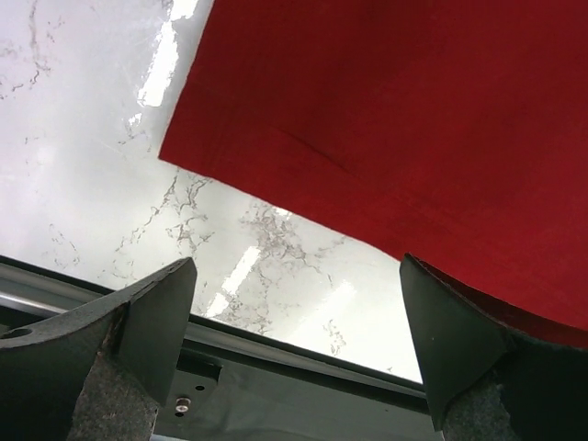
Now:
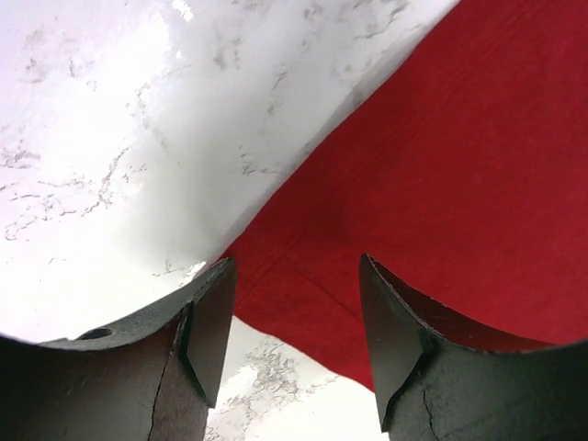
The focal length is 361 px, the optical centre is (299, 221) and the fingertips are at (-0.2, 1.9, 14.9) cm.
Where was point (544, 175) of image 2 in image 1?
out of view
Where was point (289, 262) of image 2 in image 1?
[247, 110]
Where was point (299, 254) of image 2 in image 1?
[255, 98]
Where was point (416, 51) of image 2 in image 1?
out of view
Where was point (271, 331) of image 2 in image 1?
[255, 191]
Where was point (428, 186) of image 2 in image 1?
out of view
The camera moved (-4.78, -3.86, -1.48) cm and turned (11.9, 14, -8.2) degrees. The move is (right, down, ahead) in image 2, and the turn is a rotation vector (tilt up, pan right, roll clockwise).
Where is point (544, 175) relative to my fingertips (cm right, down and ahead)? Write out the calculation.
Match in image 1: out of view, so can't triangulate
Estimated depth ≈ 16.7 cm
Right of the camera ≈ 11.5 cm
Down from the camera ≈ -2.2 cm
Offset = (right, down, depth) - fingertips = (11.5, -2.2, 16.7) - (-0.2, 1.9, 14.9) = (11.7, -4.1, 1.8) cm
Is that point where the fingertips would close? no
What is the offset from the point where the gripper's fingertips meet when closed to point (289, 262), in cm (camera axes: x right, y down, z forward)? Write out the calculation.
Match in image 1: (247, 110)
Lens distortion: small
Without the rotation = (247, 110) rotated by (-11.9, -14, 8.2) degrees = (168, 171)
Parallax in x = 168 - 289 = -121 px
Pixels from centre = 168 - 299 = -131 px
Depth = (focal length · move right - pixels from centre · move ahead) / parallax = (361 · (-4.78) - (-131) · (-1.48)) / (-121) = (-1725.58 - 193.88) / (-121) = -1919.46 / (-121) = 15.9 cm
Right of the camera = (x - centre x) · depth / focal length = (289 - 299) · 15.9 / 361 = -0.4 cm
Down from the camera = (y - centre y) · depth / focal length = (262 - 221) · 15.9 / 361 = 1.8 cm
Offset = (right, down, depth) - fingertips = (-0.4, 1.8, 15.9) - (-0.2, 1.9, 14.9) = (-0.2, -0.1, 1.0) cm
Is that point where the fingertips would close? maybe
